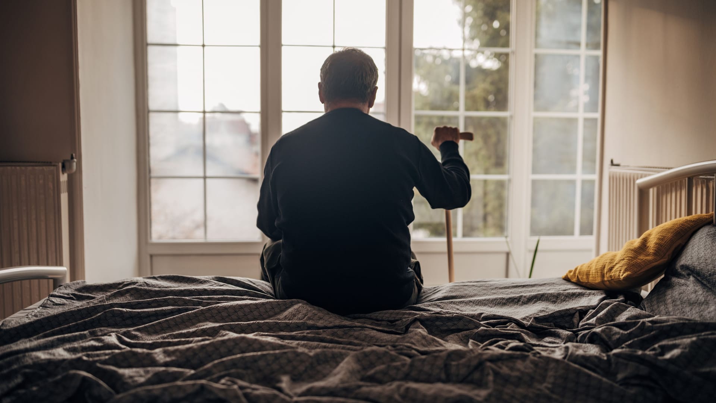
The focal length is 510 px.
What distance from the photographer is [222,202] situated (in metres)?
3.40

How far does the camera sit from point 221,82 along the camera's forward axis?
3.34 meters

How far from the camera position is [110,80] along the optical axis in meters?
2.89

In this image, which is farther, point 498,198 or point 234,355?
point 498,198

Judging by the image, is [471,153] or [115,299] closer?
[115,299]

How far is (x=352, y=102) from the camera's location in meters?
1.57

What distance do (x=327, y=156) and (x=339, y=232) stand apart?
0.72 feet

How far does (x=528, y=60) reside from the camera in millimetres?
3416

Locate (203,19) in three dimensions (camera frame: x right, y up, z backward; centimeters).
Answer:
(-100, 117, -330)

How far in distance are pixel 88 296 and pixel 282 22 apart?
230 centimetres

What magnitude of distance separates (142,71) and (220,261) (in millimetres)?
1318

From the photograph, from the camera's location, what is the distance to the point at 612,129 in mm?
2848

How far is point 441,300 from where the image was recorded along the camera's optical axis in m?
1.62

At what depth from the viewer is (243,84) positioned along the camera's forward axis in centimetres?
334

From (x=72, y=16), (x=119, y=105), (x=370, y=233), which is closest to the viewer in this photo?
(x=370, y=233)

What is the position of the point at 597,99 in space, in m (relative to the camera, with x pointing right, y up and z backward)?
(1.62, 0.69, -3.47)

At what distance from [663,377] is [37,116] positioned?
2750 millimetres

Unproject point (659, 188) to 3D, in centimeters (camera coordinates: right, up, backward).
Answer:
(138, 6, -235)

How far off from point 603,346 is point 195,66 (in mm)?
2948

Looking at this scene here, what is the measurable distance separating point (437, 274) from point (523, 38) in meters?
1.68

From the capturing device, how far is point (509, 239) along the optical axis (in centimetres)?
351

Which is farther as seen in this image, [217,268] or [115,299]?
[217,268]

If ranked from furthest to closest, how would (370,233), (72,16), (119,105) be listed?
(119,105) → (72,16) → (370,233)
